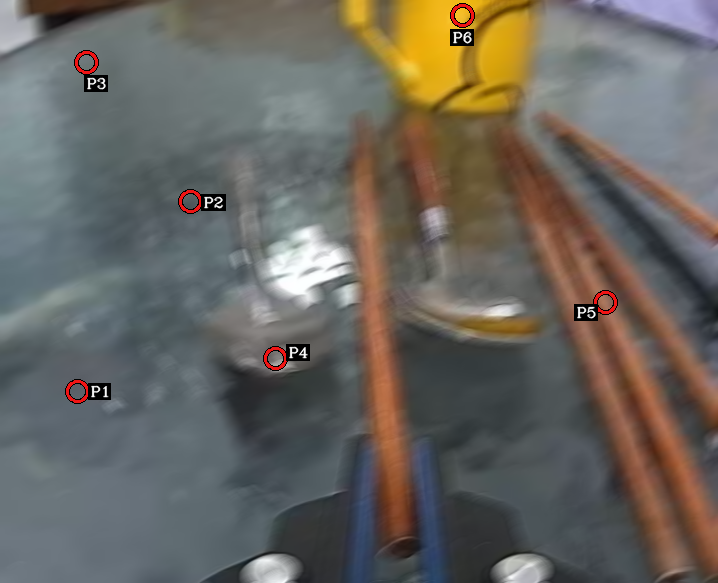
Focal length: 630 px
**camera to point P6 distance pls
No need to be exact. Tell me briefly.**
I'd estimate 301 mm.

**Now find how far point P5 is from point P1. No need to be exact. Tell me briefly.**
Somewhere around 168 mm.

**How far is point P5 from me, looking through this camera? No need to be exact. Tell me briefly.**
It's 194 mm away.

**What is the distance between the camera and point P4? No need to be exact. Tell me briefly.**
170 mm or so.

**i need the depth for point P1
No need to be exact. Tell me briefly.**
Roughly 168 mm from the viewpoint.

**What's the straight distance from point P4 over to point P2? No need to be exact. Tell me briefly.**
roughly 112 mm

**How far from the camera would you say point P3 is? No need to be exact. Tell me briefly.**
Point P3 sits about 422 mm away.

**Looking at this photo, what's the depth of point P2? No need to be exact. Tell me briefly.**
Its depth is about 254 mm.

